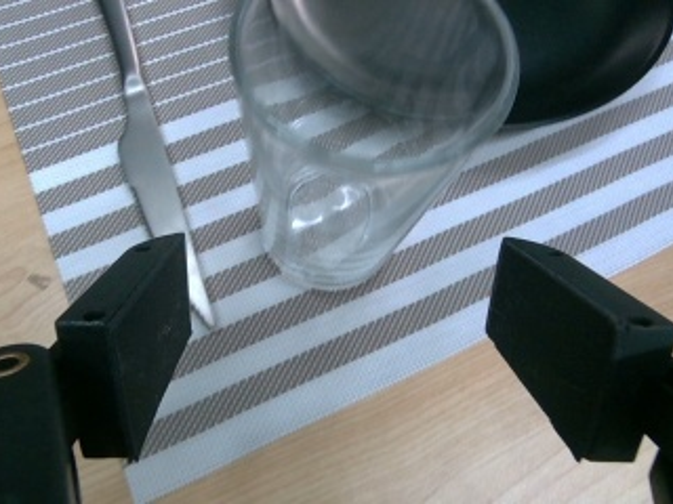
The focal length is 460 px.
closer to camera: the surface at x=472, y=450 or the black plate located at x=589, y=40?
the surface at x=472, y=450
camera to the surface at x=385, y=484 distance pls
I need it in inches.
approx. 6.9 inches
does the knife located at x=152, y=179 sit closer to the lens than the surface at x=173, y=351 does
no
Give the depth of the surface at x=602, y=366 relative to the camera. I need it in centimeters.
approx. 7.5 centimeters
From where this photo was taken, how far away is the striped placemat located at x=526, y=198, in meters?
approx. 0.217 meters
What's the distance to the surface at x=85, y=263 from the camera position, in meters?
approx. 0.187 meters
